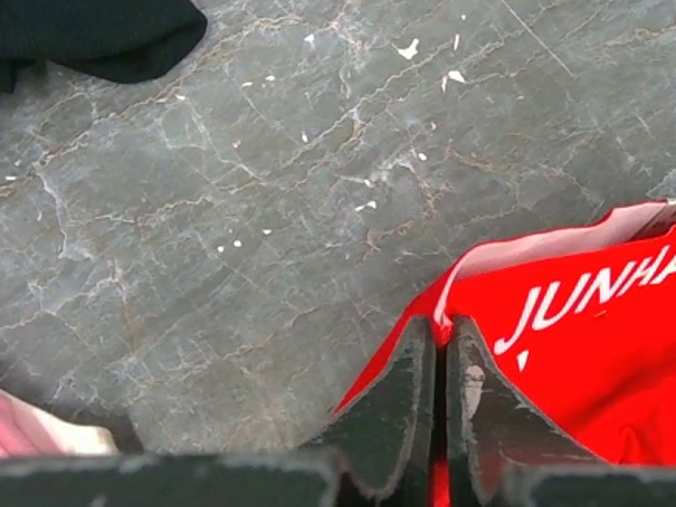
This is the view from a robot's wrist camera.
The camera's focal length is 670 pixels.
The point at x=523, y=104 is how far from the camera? Approximately 30.2cm
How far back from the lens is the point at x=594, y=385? Approximately 26.2cm
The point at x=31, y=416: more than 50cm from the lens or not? No
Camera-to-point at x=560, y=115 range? Approximately 29.9cm
